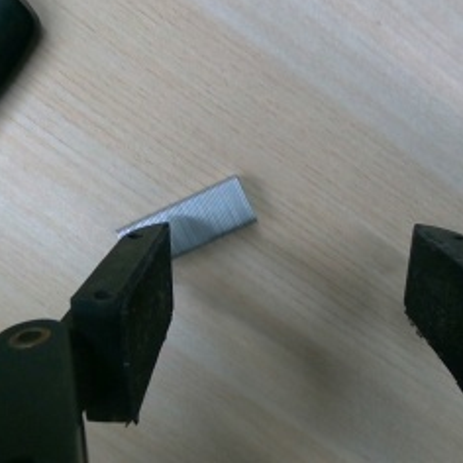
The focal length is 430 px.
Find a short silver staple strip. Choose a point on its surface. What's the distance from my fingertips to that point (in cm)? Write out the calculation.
Where the fingertips would meet: at (286, 252), depth: about 11.2 cm
Short silver staple strip: at (205, 216), depth: about 11.4 cm
Forward = object depth - fingertip depth = 11.4 - 11.2 = 0.2 cm
Right of the fingertips: about -2.1 cm
Down from the fingertips: about -0.9 cm
Straight-line distance = sqrt(forward^2 + right^2 + down^2) = sqrt(0.2^2 + (-2.1)^2 + (-0.9)^2) = 2.3 cm
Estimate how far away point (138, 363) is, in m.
0.073
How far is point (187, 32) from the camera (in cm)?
11.2
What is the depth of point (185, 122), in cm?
11.5
